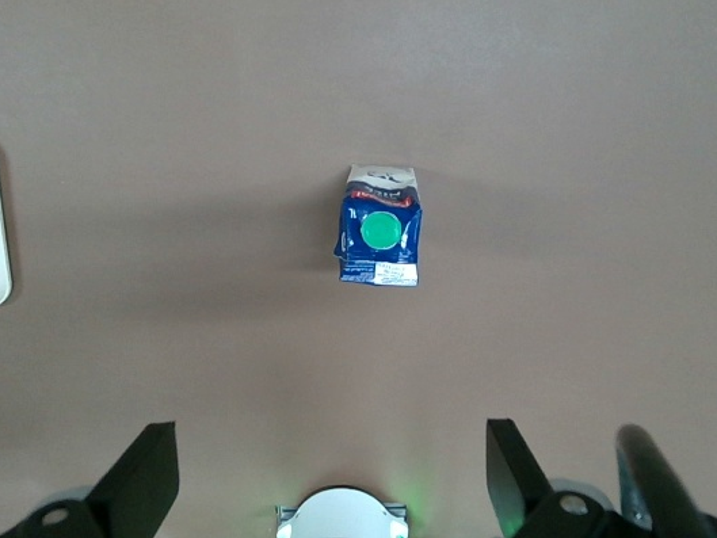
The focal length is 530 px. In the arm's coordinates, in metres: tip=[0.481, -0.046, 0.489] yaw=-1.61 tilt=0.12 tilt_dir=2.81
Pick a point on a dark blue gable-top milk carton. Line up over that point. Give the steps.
Dark blue gable-top milk carton: at (380, 218)
Going straight down, the gripper lands at: (361, 230)
Gap right in the picture ≈ 0.017 m
Gap up in the picture ≈ 0.011 m
Picture right, in the arm's axes = (cos(yaw), sin(yaw)) = (cos(-1.61), sin(-1.61)) = (-0.039, -0.999)
Picture up, in the arm's axes = (-sin(yaw), cos(yaw)) = (0.999, -0.039)
Move = gap right × picture right + gap up × picture up = 0.017 × (-0.039, -0.999) + 0.011 × (0.999, -0.039) = (0.010, -0.017) m
New position = tip + move = (0.481, -0.046) + (0.010, -0.017) = (0.491, -0.063) m
Distance to move = √(0.010² + (-0.017)²) = 0.01972 m
Already lined up (within 0.02 m)? 0.01972 < 0.02, so yes
